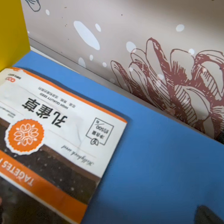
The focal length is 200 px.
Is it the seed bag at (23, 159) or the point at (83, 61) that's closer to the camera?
The nearer one is the seed bag at (23, 159).
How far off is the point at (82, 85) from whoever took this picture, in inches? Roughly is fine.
It's about 7 in away.
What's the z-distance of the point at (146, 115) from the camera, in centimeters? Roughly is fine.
16 cm.
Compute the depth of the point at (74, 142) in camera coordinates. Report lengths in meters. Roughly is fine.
It's roughly 0.13 m from the lens.
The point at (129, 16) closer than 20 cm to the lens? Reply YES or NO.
NO
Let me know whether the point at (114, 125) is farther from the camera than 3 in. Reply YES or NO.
YES
